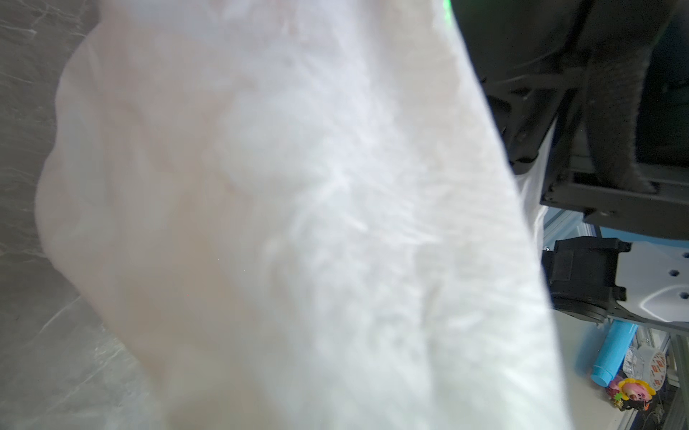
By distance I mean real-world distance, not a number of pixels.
[request] Tell me how far it is between pixel 72,345 and pixel 114,335. Tell me briefly.
[reply] Around 24 millimeters.
[request] Tell me how far it is between pixel 152,406 and pixel 59,42. Tell me briefly.
[reply] Around 281 millimeters.
[request] Tell me how far it is between pixel 64,395 and pixel 70,385. Tell me briefly.
[reply] Around 7 millimeters.
[request] I need to know: is pixel 114,335 over 400 millimeters from the camera? Answer yes or no.
[reply] no
[request] What distance is pixel 64,395 from the camera at? Tell me briefly.
[reply] About 178 millimeters.
[request] What distance is pixel 59,42 from the camera at? Answer in a sentence.
[reply] The depth is 185 millimeters.
